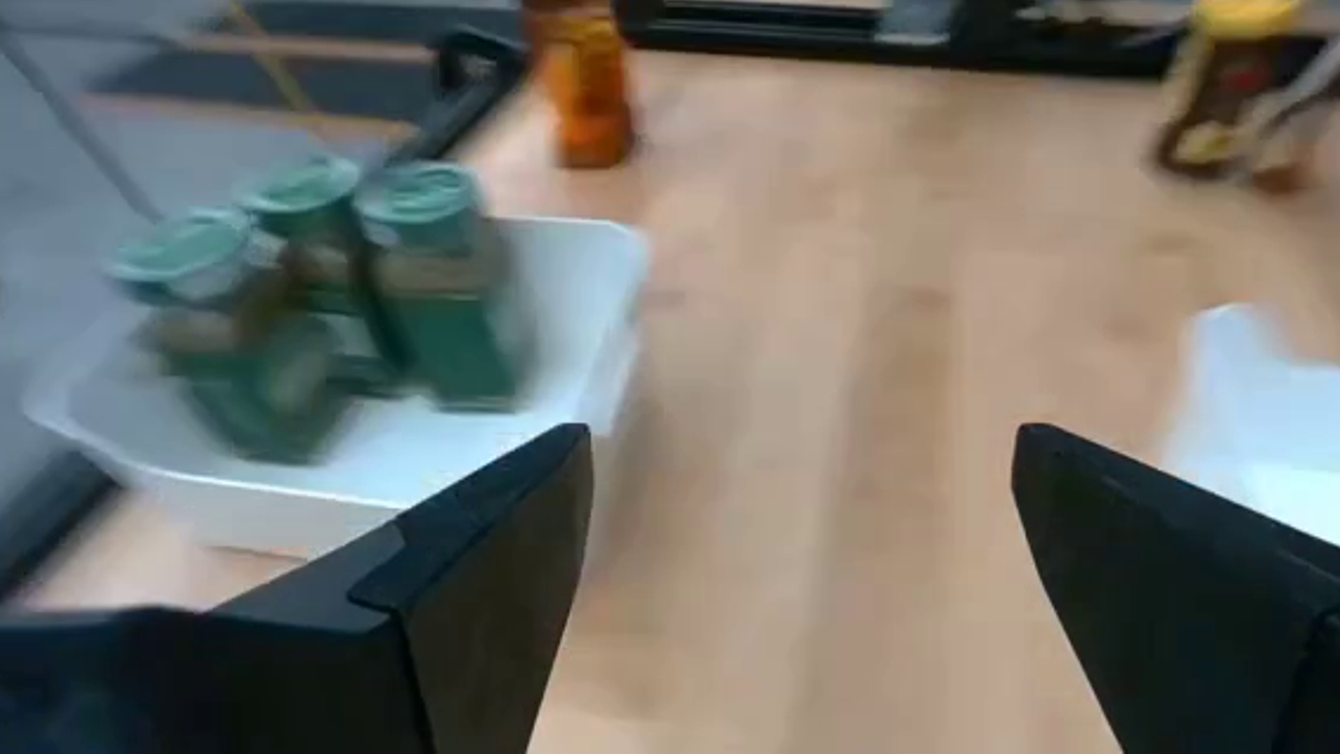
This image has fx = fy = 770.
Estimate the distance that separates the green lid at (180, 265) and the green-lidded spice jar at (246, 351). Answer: 4.0 centimeters
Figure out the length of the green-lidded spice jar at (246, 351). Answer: 10.9 centimeters
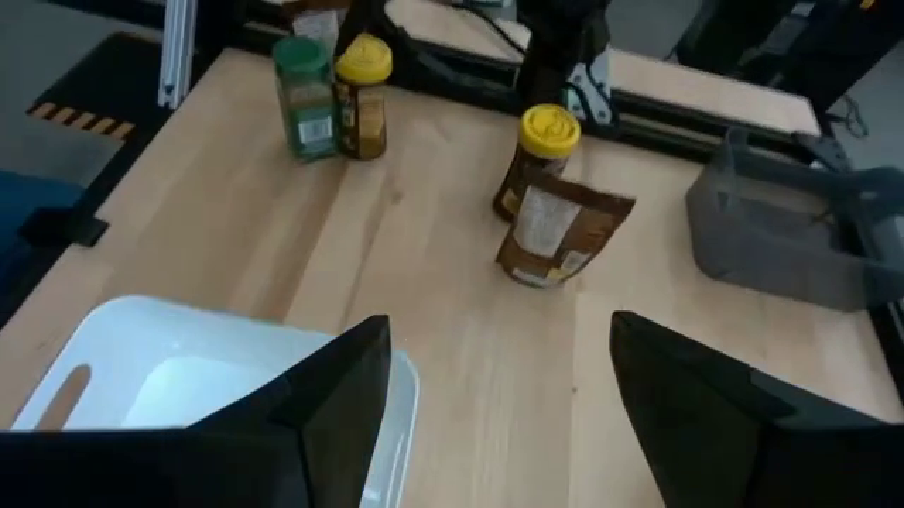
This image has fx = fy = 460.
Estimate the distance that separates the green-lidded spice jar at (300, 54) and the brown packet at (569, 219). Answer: 24.7 centimeters
